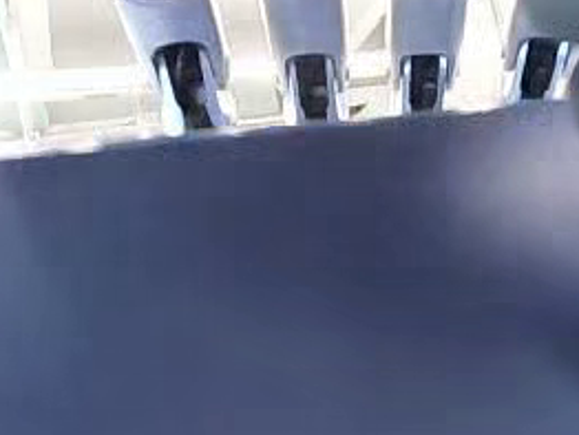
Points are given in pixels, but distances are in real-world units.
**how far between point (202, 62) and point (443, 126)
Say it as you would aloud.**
Five centimetres.

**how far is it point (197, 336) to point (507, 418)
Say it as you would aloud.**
Four centimetres.

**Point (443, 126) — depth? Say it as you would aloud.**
Ten centimetres.

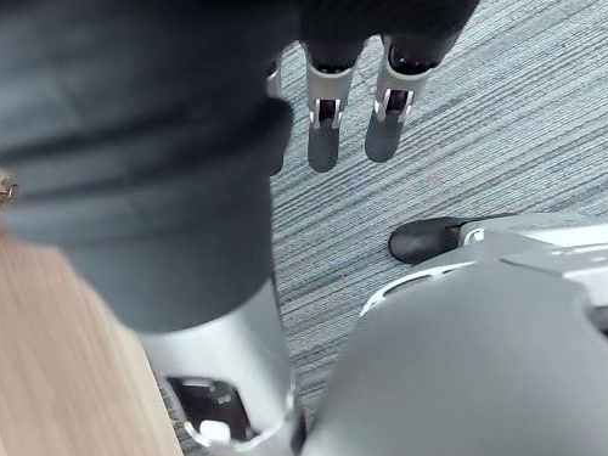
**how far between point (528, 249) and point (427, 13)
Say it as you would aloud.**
Eighteen centimetres.

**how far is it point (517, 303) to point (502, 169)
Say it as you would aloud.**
Fifty-three centimetres.

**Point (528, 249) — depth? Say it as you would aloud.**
Twenty-one centimetres.

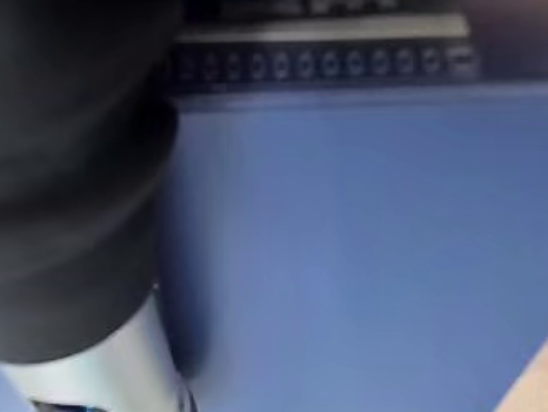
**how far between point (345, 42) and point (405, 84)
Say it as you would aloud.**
One centimetre.

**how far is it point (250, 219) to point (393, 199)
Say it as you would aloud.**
Two centimetres.

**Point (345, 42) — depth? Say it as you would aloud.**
Eight centimetres.

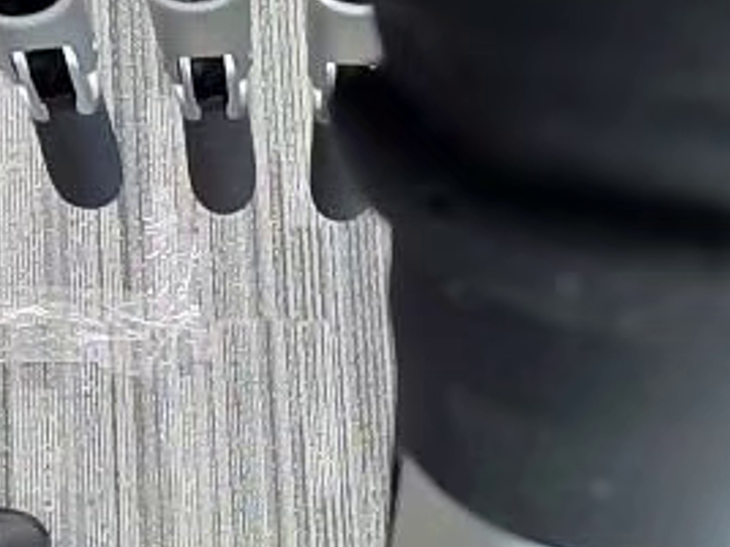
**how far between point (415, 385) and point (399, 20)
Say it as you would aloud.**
Three centimetres.

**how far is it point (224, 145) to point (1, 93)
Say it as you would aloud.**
Forty-five centimetres.

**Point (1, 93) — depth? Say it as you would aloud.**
Sixty centimetres.

